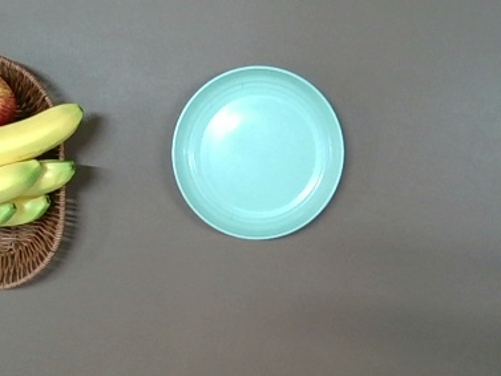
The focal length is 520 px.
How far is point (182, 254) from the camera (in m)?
0.643
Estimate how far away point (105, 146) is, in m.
0.622
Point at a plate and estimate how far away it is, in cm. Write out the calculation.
Location: (257, 138)
Edges: (172, 152), (343, 152)
Span in pixels = 343 - 172 = 171 px
Real span: about 19.8 cm
Distance from the camera = focal length * real span / span in pixels = 520 * 19.8 / 171 = 60.2 cm
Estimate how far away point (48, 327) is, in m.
0.668
